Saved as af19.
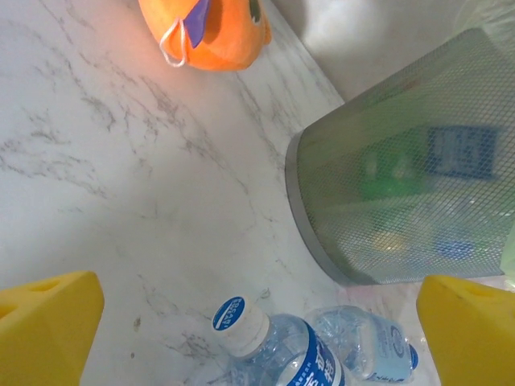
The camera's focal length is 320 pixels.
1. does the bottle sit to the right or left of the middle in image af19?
right
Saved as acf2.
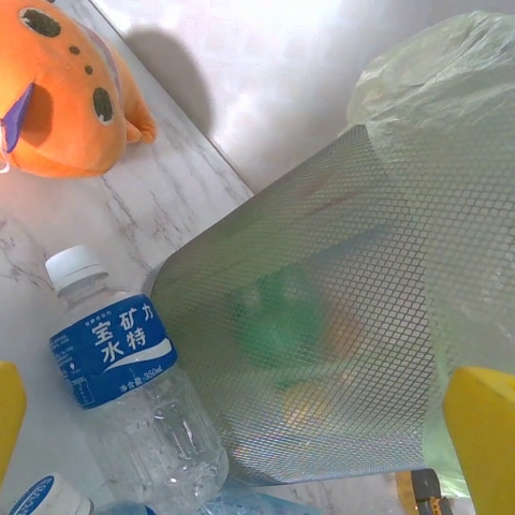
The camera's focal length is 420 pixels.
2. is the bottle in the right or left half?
left
